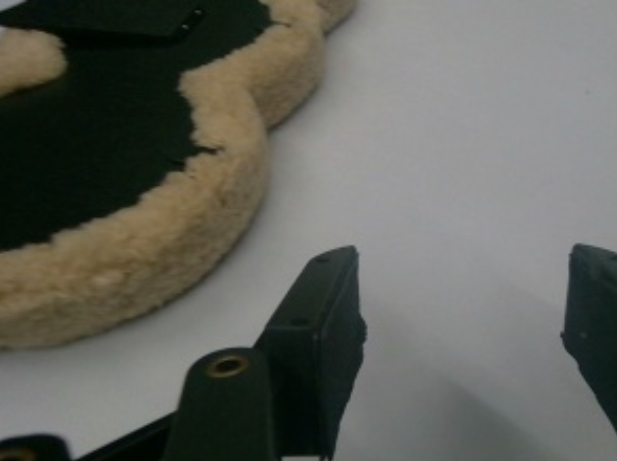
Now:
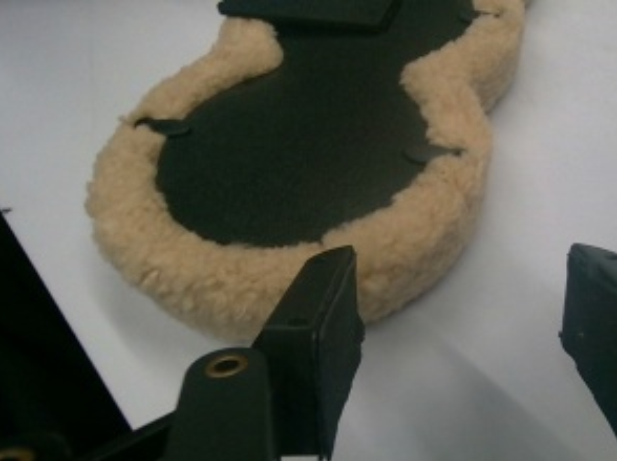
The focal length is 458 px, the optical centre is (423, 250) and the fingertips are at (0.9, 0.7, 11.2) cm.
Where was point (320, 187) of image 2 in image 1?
[69, 191]
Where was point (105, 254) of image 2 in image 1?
out of view
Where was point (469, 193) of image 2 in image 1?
[219, 188]
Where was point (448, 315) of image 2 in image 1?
[224, 307]
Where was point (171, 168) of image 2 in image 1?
out of view
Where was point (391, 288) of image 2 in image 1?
[130, 282]
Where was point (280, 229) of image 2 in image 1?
[13, 233]
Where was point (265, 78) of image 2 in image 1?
[42, 89]
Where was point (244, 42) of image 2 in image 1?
[17, 53]
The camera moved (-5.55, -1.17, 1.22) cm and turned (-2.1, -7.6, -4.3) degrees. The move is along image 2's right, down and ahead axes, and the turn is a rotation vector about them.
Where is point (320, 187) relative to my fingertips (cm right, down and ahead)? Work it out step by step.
In image 1: (69, 191)
Lens distortion: small
Without the rotation = (69, 191) rotated by (2.1, 7.6, 4.3) degrees = (161, 157)
Parallax in x = 161 − 320 = -159 px
Pixels from centre = 161 − 423 = -262 px
Depth = (focal length × move right − pixels from centre × move ahead) / parallax = (458 × (-5.55) − (-262) × 1.22) / (-159) = (-2541.9 − (-319.64)) / (-159) = -2222.26 / (-159) = 14.0 cm
Right of the camera = (x − centre x) × depth / focal length = (320 − 423) × 14.0 / 458 = -3.1 cm
Down from the camera = (y − centre y) × depth / focal length = (187 − 250) × 14.0 / 458 = -1.9 cm
From the fingertips = (right, down, depth) − fingertips = (-3.1, -1.9, 14.0) − (0.9, 0.7, 11.2) = (-4.0, -2.6, 2.8) cm
Between the fingers? no
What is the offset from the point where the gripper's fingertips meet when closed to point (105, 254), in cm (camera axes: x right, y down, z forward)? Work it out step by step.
In image 1: out of view, so can't triangulate
Depth by eye ≈ 12.9 cm
Right of the camera = (x − centre x) × depth / focal length = (105 − 423) × 12.9 / 458 = -9.0 cm
Down from the camera = (y − centre y) × depth / focal length = (254 − 250) × 12.9 / 458 = 0.1 cm
From the fingertips = (right, down, depth) − fingertips = (-9.0, 0.1, 12.9) − (0.9, 0.7, 11.2) = (-9.9, -0.6, 1.7) cm
Between the fingers? no
